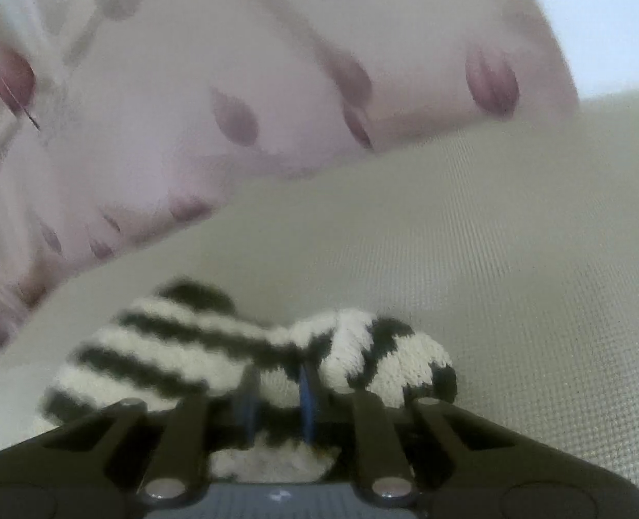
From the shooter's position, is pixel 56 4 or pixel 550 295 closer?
pixel 550 295

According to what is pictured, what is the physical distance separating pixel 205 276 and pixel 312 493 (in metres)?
0.405

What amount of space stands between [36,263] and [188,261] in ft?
1.686

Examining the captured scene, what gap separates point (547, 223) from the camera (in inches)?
10.87

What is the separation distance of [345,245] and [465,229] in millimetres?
115

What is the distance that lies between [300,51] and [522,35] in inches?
9.37

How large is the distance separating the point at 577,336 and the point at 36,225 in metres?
0.879

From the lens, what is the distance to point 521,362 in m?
0.203

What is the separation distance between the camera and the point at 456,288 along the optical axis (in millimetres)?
269

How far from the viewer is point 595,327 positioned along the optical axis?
0.632ft

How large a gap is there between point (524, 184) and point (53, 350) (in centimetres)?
68.7

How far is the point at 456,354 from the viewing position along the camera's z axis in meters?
0.228

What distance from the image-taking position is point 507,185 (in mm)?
332

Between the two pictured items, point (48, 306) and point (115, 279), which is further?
point (48, 306)

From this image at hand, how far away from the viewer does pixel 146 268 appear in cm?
54.6

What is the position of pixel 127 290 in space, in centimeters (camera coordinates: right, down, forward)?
(-28.5, 4.2, 51.9)

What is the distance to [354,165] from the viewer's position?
1.511 ft

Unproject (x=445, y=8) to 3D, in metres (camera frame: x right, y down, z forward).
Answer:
(0.126, -0.245, 0.302)

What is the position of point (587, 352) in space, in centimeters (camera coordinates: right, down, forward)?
(16.2, 5.1, 18.4)

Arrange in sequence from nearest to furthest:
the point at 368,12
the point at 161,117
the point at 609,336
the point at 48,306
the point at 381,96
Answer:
the point at 609,336 → the point at 368,12 → the point at 381,96 → the point at 161,117 → the point at 48,306

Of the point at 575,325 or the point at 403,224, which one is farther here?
the point at 403,224

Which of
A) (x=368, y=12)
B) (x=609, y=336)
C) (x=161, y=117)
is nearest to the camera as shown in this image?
(x=609, y=336)

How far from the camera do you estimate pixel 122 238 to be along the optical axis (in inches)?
24.31
